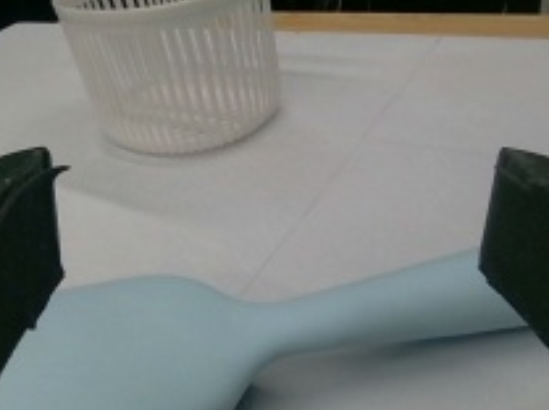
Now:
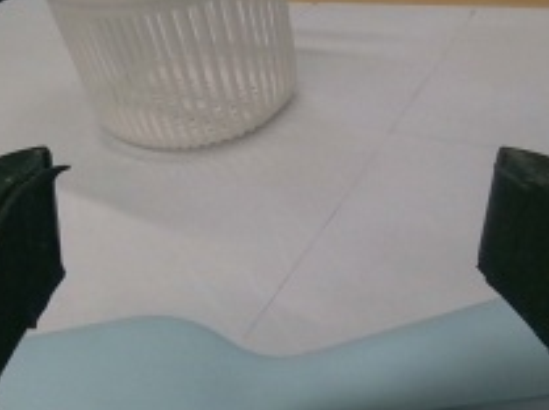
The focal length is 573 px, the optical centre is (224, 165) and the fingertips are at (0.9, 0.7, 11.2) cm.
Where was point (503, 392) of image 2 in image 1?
[459, 328]
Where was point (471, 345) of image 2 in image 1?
[429, 289]
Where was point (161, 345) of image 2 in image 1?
[164, 294]
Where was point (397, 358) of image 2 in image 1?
[367, 299]
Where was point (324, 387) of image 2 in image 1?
[303, 322]
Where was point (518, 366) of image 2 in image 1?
[475, 306]
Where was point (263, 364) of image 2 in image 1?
[251, 308]
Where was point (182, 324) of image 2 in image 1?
[183, 281]
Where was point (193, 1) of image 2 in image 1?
[190, 24]
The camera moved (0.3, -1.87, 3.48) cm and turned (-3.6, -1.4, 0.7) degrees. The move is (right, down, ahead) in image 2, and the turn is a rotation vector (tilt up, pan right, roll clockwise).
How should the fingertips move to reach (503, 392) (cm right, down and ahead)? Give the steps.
In image 1: (459, 328)
Lens distortion: small
Without the rotation = (459, 328) rotated by (3.6, 1.4, -0.7) degrees = (473, 288)
Parallax in y = 288 − 392 = -104 px
Pixels from centre = 288 − 165 = 123 px
Depth = (focal length × move down − pixels from centre × move ahead) / parallax = (573 × (-1.87) − 123 × 3.48) / (-104) = (-1071.51 − 428.04) / (-104) = -1499.55 / (-104) = 14.4 cm
Right of the camera = (x − centre x) × depth / focal length = (503 − 224) × 14.4 / 573 = 7.0 cm
Down from the camera = (y − centre y) × depth / focal length = (392 − 165) × 14.4 / 573 = 5.7 cm
From the fingertips = (right, down, depth) − fingertips = (7.0, 5.7, 14.4) − (0.9, 0.7, 11.2) = (6.1, 5.0, 3.2) cm
Would the fingertips close on that exact spot? no
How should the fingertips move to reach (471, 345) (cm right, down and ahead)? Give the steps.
In image 1: (429, 289)
Lens distortion: small
Without the rotation = (429, 289) rotated by (3.6, 1.4, -0.7) degrees = (444, 250)
Parallax in y = 250 − 345 = -95 px
Pixels from centre = 250 − 165 = 85 px
Depth = (focal length × move down − pixels from centre × move ahead) / parallax = (573 × (-1.87) − 85 × 3.48) / (-95) = (-1071.51 − 295.8) / (-95) = -1367.31 / (-95) = 14.4 cm
Right of the camera = (x − centre x) × depth / focal length = (471 − 224) × 14.4 / 573 = 6.2 cm
Down from the camera = (y − centre y) × depth / focal length = (345 − 165) × 14.4 / 573 = 4.5 cm
From the fingertips = (right, down, depth) − fingertips = (6.2, 4.5, 14.4) − (0.9, 0.7, 11.2) = (5.3, 3.8, 3.2) cm
Would the fingertips close on that exact spot? no
